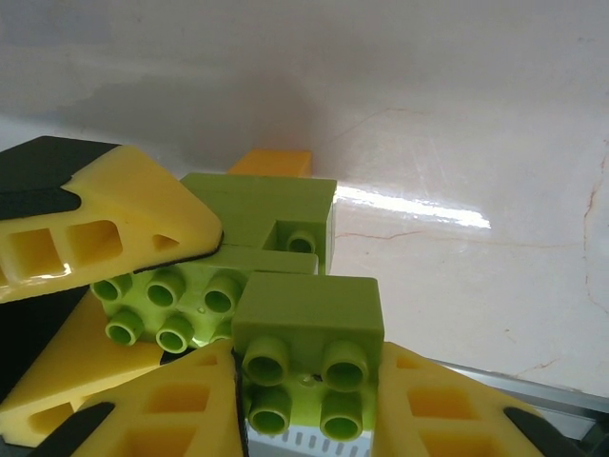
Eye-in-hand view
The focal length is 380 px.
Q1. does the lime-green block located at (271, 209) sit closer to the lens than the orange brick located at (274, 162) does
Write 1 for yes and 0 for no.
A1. 1

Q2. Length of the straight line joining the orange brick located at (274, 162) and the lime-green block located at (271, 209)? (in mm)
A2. 57 mm

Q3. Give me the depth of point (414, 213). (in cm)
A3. 19.1 cm

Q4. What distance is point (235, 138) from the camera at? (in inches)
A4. 7.5 in

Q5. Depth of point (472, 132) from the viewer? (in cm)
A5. 16.8 cm

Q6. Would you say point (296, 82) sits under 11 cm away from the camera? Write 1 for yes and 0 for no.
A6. 0

